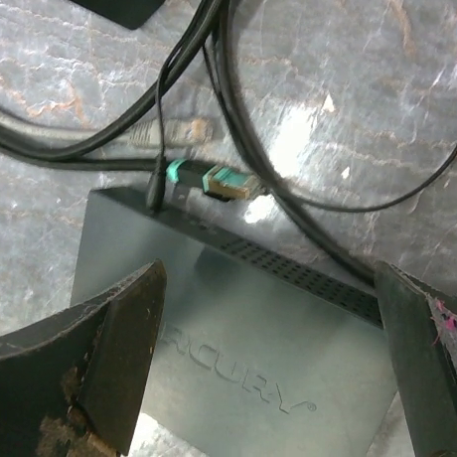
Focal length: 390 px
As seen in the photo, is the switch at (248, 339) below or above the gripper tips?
below

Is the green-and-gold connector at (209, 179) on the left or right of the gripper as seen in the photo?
left

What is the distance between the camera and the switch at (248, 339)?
16.3 cm

